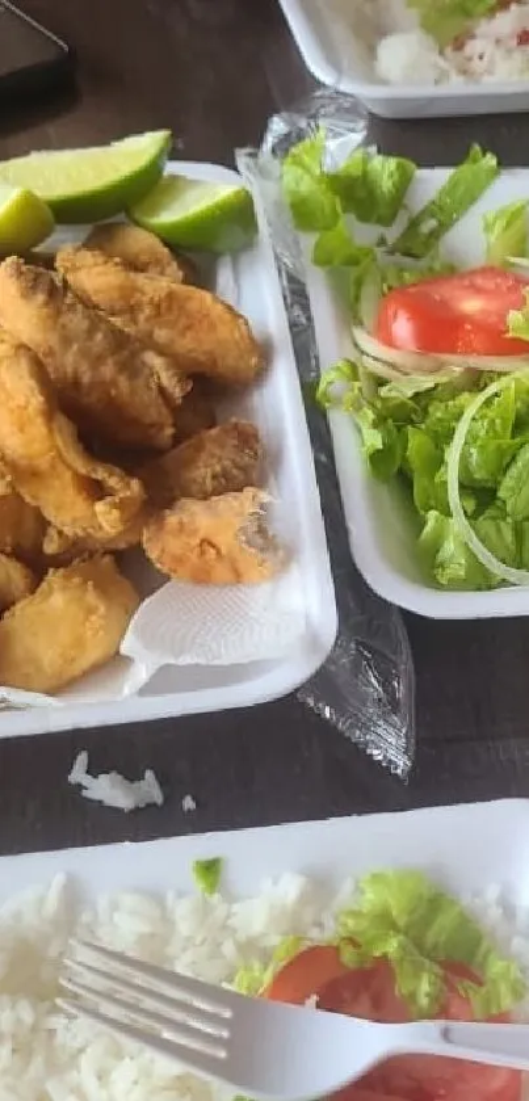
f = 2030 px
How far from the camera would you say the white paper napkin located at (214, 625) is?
About 60.2 centimeters from the camera.

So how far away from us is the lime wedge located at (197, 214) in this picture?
Maybe 68.5 centimeters.

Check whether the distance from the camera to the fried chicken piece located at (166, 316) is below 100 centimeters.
Yes.

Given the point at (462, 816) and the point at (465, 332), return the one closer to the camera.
the point at (462, 816)

